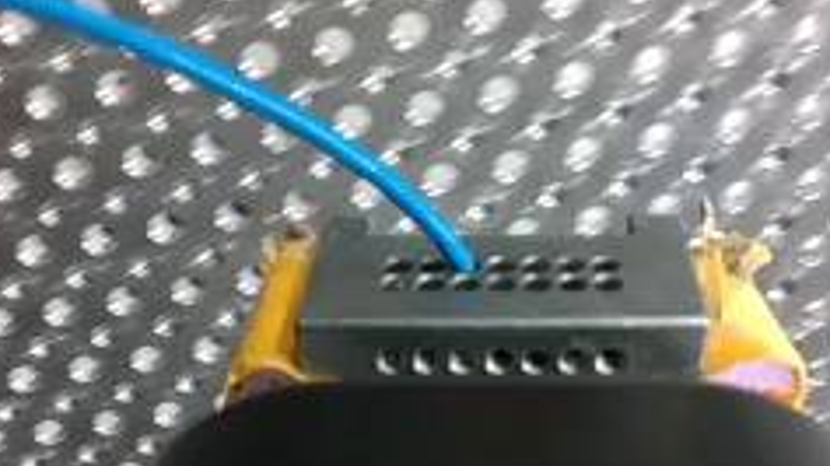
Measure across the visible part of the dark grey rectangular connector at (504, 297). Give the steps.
Physical span ≈ 4.7 cm
Endpoints: (306, 297), (702, 297)
Apparent span = 702 - 306 = 396 px
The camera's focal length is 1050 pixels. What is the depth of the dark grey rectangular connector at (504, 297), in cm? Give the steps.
Distance = focal length * physical span / apparent span = 1050 * 4.7 / 396 = 12.5 cm
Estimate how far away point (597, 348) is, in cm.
12.2
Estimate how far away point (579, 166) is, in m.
0.288
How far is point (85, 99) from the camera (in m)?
0.284
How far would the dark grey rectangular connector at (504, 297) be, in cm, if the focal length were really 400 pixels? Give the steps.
Distance = focal length * physical span / apparent span = 400 * 4.7 / 396 = 4.7 cm
